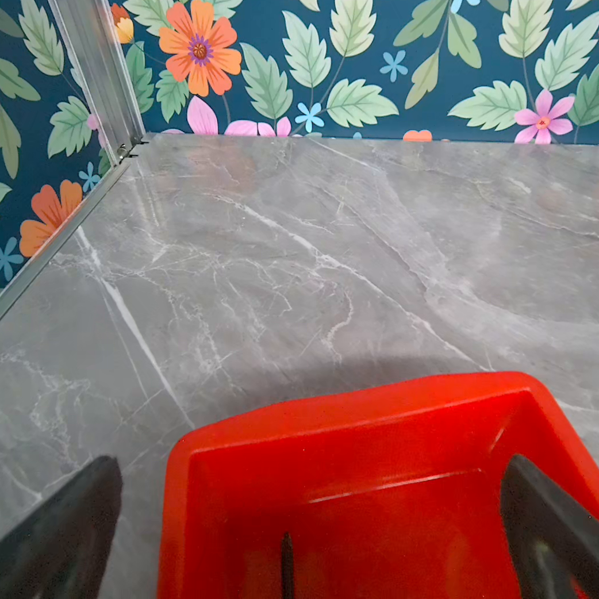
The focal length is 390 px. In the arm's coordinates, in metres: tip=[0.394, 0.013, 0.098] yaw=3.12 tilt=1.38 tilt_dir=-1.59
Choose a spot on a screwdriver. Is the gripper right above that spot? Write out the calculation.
Screwdriver: pixel (286, 567)
Going straight down, the gripper lands at: (322, 582)
Offset right in the picture ≈ -0.014 m
Offset up in the picture ≈ 0.005 m
Picture right, in the arm's axes = (cos(yaw), sin(yaw)) = (cos(3.12), sin(3.12)) = (-1.000, 0.022)
Picture up, in the arm's axes = (-sin(yaw), cos(yaw)) = (-0.022, -1.000)
Move = offset right * picture right + offset up * picture up = -0.014 * (-1.000, 0.022) + 0.005 * (-0.022, -1.000) = (0.014, -0.005) m
Goal = tip + move = (0.394, 0.013) + (0.014, -0.005) = (0.408, 0.008) m
Length of the move = sqrt(0.014^2 + (-0.005)^2) = 0.015 m
Lined up (within 0.02 m)? 0.015 < 0.02, so yes
